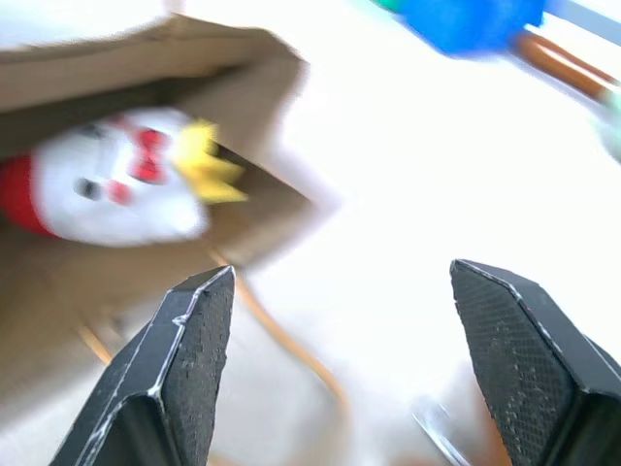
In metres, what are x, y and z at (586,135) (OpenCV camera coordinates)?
(0.254, -0.088, 0.342)

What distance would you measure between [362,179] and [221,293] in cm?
18.2

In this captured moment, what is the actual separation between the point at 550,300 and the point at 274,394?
4.66 inches

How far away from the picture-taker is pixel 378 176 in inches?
10.30

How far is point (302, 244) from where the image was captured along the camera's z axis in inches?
8.42

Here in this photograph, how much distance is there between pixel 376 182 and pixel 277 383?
0.490ft

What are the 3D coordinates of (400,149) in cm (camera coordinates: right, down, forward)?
(7.0, -6.3, 28.5)

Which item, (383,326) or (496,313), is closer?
(496,313)

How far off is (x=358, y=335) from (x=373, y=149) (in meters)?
0.147

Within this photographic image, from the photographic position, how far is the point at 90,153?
0.553 feet

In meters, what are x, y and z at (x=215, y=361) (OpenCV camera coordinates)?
(-0.020, 0.028, 0.084)

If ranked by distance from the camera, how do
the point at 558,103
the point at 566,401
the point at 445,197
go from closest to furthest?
the point at 566,401 < the point at 445,197 < the point at 558,103

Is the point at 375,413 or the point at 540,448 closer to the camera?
the point at 540,448

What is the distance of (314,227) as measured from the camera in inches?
8.77

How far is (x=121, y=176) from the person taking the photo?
0.167 m

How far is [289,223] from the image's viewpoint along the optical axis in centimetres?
22.1

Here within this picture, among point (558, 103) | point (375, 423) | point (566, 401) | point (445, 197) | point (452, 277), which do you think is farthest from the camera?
point (558, 103)

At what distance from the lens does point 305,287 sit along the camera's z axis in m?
0.196

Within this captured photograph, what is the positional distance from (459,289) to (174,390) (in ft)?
0.238

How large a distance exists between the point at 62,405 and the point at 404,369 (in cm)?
14.0

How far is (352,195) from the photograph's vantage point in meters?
0.245

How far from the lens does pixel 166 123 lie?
0.177 m

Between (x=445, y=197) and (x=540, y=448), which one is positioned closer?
(x=540, y=448)
